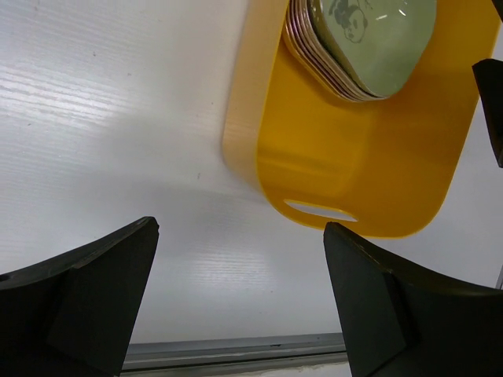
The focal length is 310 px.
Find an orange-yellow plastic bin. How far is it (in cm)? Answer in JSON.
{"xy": [376, 162], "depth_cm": 36.1}
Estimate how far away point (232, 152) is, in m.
0.268
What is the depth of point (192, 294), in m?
0.333
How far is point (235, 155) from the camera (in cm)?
25.7
